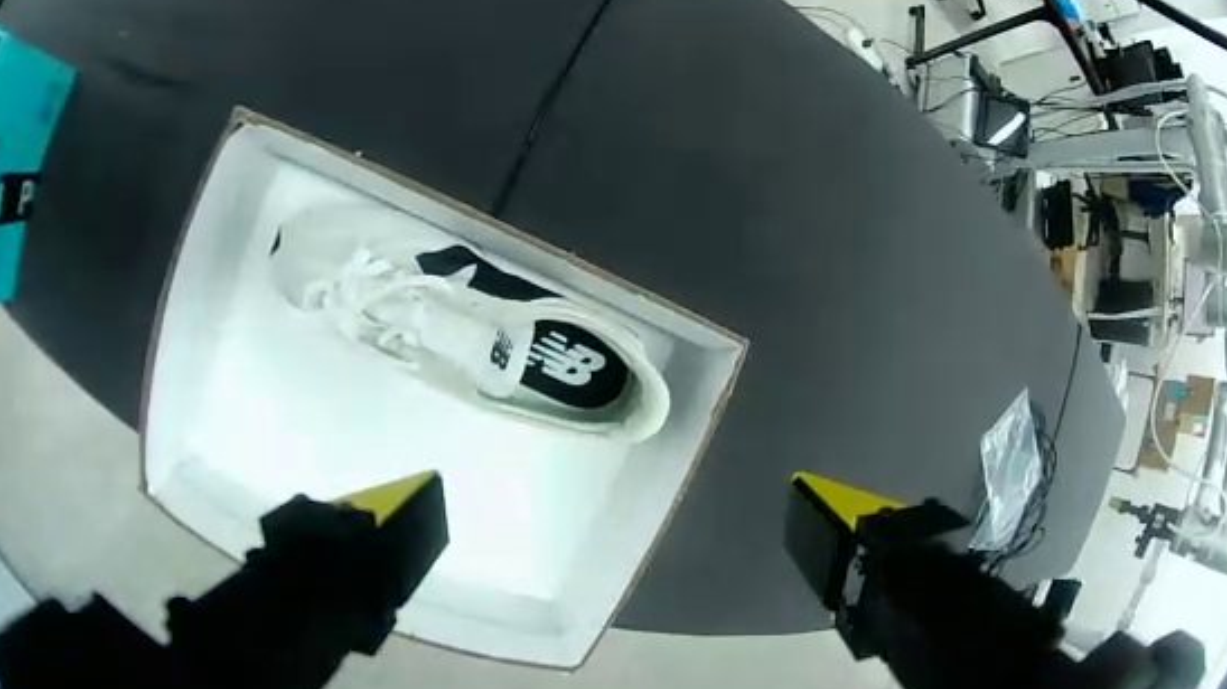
Prompt: Scanning the photo from right to left, which object comes up first: the shoe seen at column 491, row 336 or the white shoebox?
(A) the shoe (B) the white shoebox
Response: (A)

Prompt: Rotate the picture 270 degrees clockwise. Does the white shoebox end up above or below the shoe?
(A) above (B) below
Response: (B)

